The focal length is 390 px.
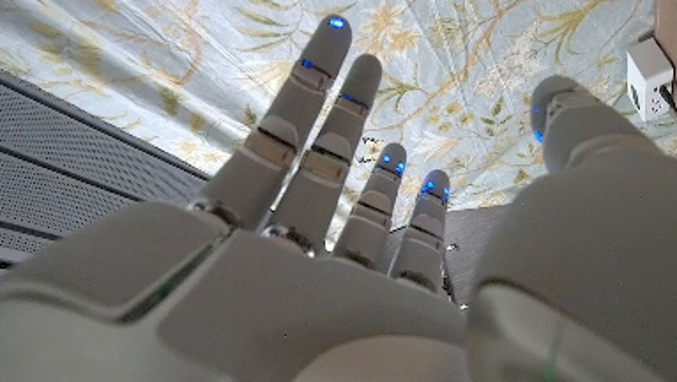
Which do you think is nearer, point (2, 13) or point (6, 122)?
point (2, 13)

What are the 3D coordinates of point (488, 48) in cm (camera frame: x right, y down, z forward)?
(24.5, -21.4, 60.3)

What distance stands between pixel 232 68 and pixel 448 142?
1.450ft

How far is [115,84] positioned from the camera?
0.61 m

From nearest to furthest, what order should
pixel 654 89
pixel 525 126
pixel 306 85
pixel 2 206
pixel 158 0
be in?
1. pixel 306 85
2. pixel 158 0
3. pixel 654 89
4. pixel 525 126
5. pixel 2 206

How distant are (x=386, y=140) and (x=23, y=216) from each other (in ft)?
3.58

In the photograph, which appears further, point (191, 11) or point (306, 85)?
point (191, 11)

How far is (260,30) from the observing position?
1.805 ft

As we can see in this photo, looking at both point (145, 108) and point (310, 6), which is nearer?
point (310, 6)

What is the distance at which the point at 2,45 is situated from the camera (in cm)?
54.4

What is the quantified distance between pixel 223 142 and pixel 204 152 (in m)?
0.05

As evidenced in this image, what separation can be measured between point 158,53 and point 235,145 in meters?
0.21

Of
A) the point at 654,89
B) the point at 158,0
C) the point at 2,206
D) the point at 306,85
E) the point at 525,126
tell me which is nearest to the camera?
the point at 306,85

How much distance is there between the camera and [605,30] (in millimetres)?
592

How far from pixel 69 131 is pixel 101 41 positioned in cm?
103.3

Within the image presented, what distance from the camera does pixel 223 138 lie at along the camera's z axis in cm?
73.1

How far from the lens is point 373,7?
529 millimetres

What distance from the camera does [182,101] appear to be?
648 mm

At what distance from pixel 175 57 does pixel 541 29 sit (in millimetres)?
554

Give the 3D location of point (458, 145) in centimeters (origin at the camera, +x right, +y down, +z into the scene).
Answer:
(25.9, -9.0, 81.3)

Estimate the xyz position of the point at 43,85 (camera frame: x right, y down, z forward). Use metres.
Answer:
(-0.418, -0.142, 0.605)

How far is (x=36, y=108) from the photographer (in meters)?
1.35

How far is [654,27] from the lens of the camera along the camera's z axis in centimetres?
59.0
